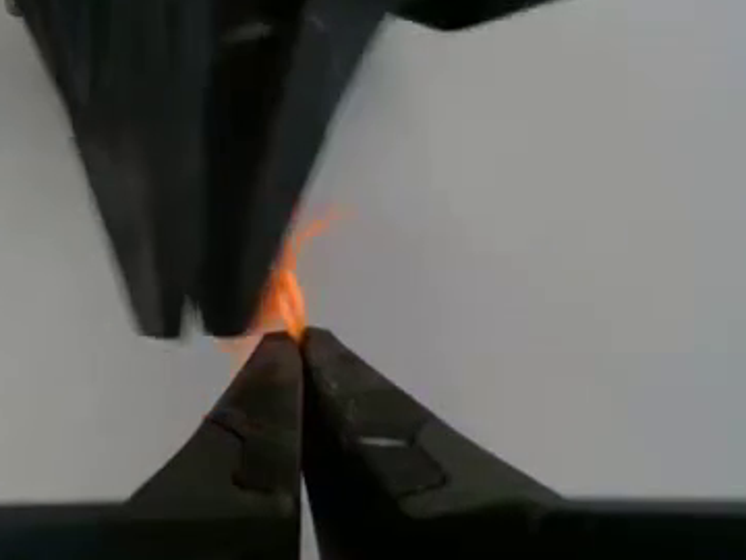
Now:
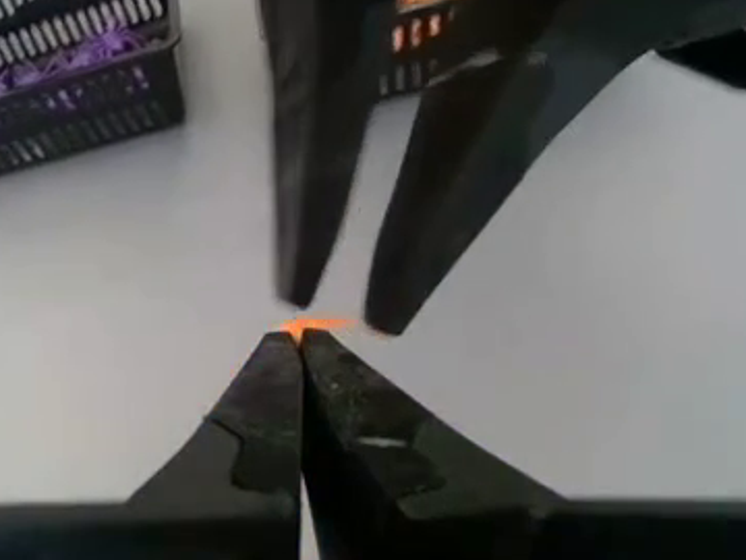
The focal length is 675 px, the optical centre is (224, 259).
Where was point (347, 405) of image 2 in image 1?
on the gripper
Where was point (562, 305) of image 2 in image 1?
[310, 267]
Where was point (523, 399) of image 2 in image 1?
hidden
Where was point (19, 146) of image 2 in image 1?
out of view
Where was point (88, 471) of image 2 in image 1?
out of view
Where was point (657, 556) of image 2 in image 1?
on the gripper
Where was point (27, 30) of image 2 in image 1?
out of view
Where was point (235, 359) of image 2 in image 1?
out of view
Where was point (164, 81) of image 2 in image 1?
out of view
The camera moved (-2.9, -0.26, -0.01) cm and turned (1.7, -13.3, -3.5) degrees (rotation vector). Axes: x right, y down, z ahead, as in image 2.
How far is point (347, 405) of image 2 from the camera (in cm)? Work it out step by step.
Match in image 1: it moves with the camera, so can't triangulate
Depth by eye ≈ 7.7 cm
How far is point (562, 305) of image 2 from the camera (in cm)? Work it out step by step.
Match in image 1: (310, 267)
Lens distortion: small
With the camera's turn undone = (310, 267) rotated by (-1.7, 13.3, 3.5) degrees = (476, 299)
Disparity in x = 476 - 562 = -86 px
Pixels from centre = 476 - 224 = 252 px
Depth = (focal length * move right - pixels from centre * move ahead) / disparity = (675 * (-2.9) - 252 * (-0.01)) / (-86) = (-1957.5 - (-2.52)) / (-86) = -1954.98 / (-86) = 22.7 cm
